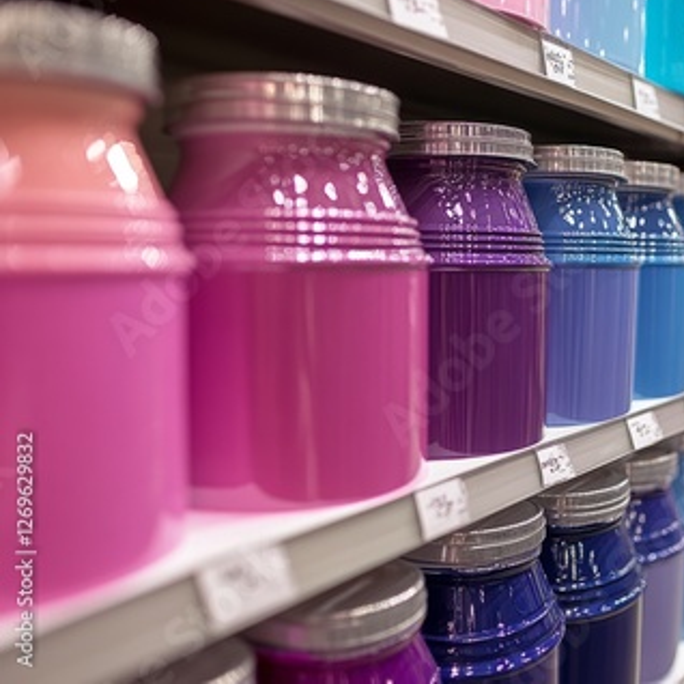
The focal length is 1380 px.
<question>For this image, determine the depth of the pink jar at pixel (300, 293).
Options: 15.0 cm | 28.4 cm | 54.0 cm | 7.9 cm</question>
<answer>54.0 cm</answer>
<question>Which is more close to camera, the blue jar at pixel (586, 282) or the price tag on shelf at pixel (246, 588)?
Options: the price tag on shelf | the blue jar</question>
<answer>the price tag on shelf</answer>
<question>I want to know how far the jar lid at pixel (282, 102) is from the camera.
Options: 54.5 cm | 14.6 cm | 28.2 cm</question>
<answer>54.5 cm</answer>
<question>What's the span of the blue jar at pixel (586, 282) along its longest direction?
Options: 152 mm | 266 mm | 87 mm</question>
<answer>152 mm</answer>
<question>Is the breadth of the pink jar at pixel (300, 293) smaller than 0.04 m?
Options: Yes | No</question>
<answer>No</answer>
